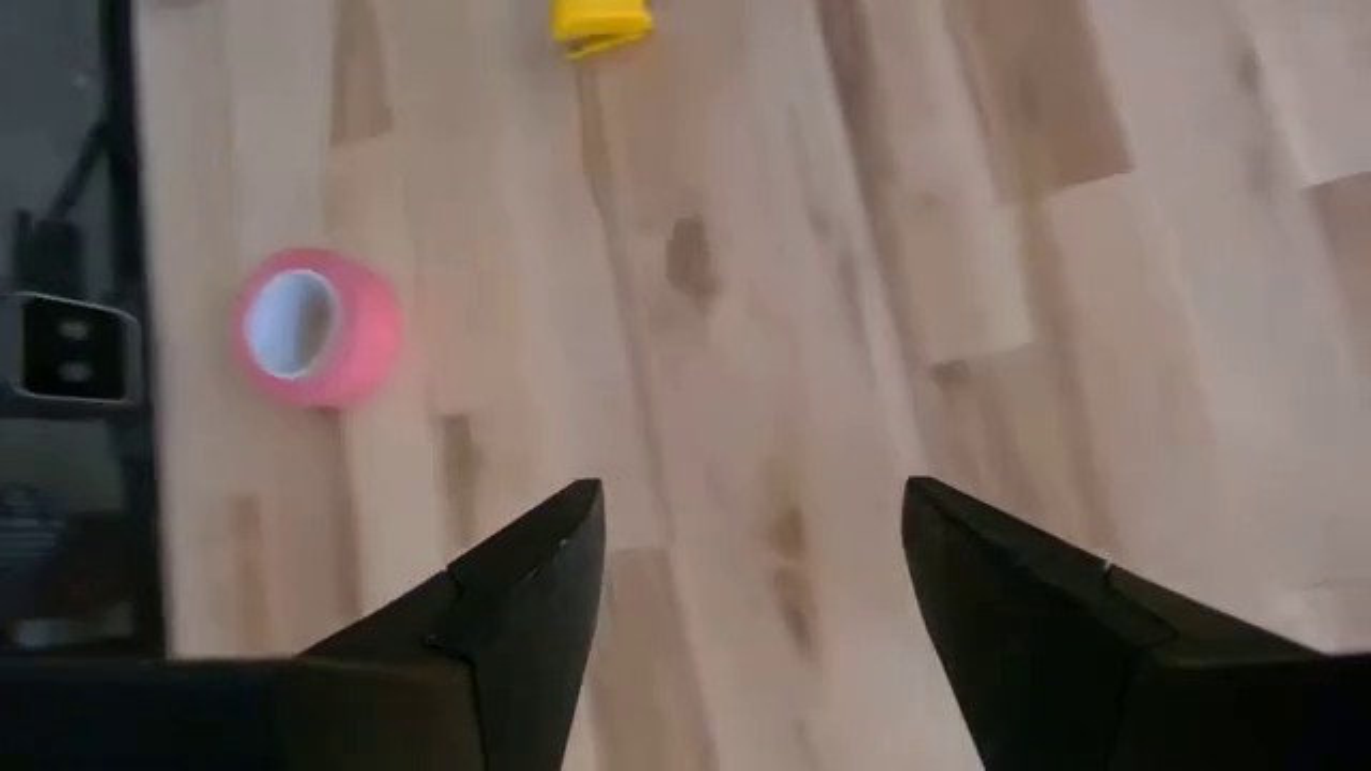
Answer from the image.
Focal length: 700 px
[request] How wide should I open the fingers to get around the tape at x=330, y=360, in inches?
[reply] About 2.5 inches.
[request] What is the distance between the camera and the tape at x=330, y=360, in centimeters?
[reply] Estimated at 26.2 centimeters.
